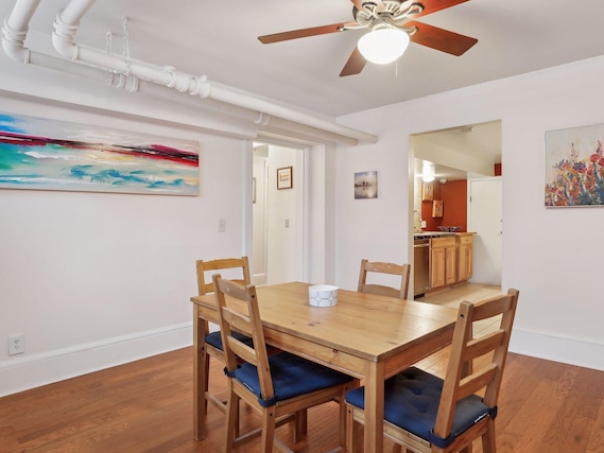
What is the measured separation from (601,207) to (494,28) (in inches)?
62.9

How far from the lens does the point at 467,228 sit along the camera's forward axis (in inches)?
263

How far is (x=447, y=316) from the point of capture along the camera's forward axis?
1.63 metres

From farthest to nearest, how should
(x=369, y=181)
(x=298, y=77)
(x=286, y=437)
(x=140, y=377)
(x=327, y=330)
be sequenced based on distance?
1. (x=369, y=181)
2. (x=298, y=77)
3. (x=140, y=377)
4. (x=286, y=437)
5. (x=327, y=330)

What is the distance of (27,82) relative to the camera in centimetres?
243

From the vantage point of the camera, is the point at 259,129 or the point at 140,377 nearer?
the point at 140,377

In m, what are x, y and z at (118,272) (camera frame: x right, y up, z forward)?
(-1.45, -0.36, 3.02)

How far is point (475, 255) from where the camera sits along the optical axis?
6537 mm

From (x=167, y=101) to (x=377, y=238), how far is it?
8.31ft

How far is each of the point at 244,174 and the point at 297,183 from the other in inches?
43.6

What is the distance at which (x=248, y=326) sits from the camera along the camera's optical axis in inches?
58.3

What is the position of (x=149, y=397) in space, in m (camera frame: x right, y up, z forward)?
(-0.97, -1.08, 2.42)

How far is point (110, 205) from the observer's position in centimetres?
297

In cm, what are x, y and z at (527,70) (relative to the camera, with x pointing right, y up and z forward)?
(186, 129, 309)

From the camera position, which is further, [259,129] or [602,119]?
[259,129]

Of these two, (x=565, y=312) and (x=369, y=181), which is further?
(x=369, y=181)

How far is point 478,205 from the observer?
6.54 m

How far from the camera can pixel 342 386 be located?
165 centimetres

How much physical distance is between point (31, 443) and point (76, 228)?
1409mm

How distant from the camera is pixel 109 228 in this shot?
117 inches

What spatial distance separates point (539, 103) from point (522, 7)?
1.21 metres

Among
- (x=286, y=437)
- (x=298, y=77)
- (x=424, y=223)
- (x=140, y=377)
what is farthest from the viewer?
(x=424, y=223)

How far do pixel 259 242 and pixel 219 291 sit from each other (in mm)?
4651
